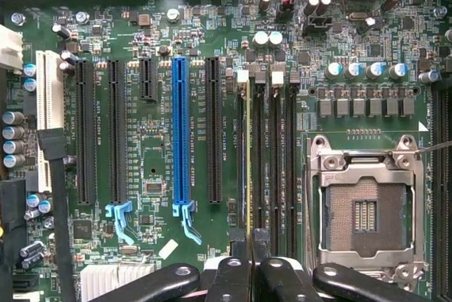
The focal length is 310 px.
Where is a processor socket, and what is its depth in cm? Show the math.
Position in the image: (368, 204)
Opposite edges: (310, 212), (423, 212)
Size in pixels = 423 − 310 = 113 px
Actual size ≈ 7.4 cm
Depth = focal length × actual size / size in pixels = 310 × 7.4 / 113 = 20.3 cm
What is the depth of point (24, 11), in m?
0.203
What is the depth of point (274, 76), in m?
0.183
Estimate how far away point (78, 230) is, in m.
0.205
